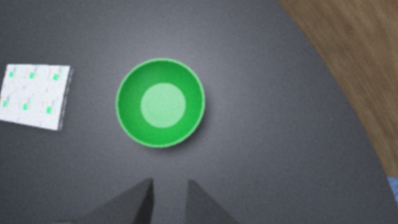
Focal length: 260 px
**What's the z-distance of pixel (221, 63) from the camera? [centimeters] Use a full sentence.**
The range from the camera to pixel (221, 63) is 42.5 cm.

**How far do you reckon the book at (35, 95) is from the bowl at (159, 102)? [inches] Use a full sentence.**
The book at (35, 95) and the bowl at (159, 102) are 9.8 in apart.

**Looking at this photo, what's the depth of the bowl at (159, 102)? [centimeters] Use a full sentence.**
The distance from the camera to the bowl at (159, 102) is 41.6 cm.

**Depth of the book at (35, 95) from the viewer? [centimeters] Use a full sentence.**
The estimated depth of the book at (35, 95) from the camera is 42.0 cm.

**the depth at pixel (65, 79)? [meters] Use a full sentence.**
The distance from the camera to pixel (65, 79) is 0.420 m.

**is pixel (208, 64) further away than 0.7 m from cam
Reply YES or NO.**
NO

